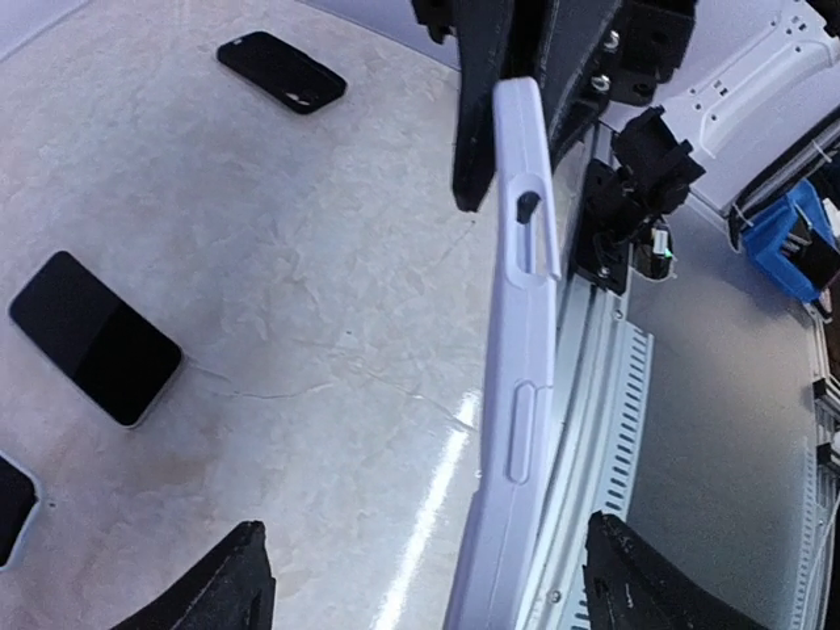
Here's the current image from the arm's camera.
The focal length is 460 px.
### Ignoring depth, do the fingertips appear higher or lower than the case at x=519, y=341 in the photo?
lower

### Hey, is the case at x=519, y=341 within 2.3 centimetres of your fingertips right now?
no

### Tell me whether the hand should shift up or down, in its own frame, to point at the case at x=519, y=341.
up

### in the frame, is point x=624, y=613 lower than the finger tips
yes

